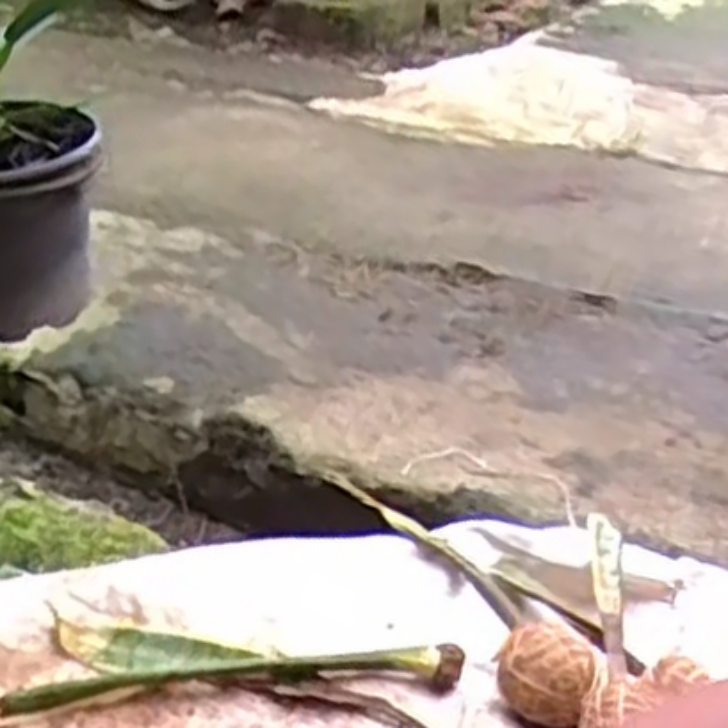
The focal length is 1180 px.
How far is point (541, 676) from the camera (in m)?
0.767
